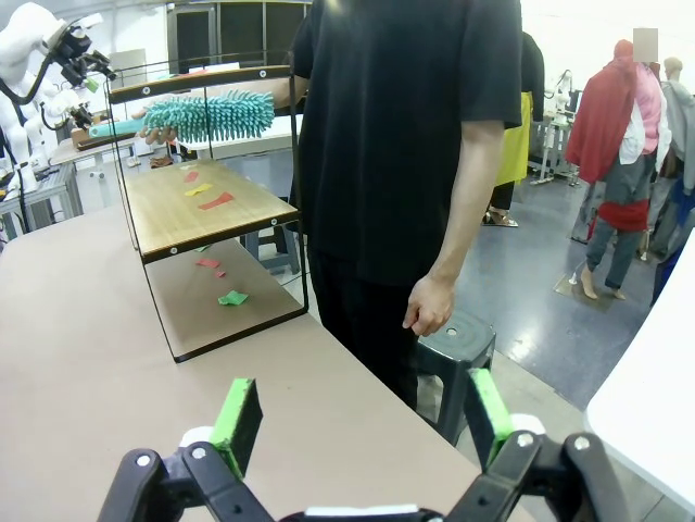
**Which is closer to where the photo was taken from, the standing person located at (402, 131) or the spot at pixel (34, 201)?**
The standing person located at (402, 131).

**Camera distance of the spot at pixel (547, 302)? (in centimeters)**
203.9 centimeters.

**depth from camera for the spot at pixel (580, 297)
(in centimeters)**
206.7 centimeters.

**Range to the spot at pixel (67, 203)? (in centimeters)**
197.1 centimeters.

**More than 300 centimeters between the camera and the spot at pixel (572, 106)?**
Yes.

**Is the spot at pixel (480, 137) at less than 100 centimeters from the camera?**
Yes.

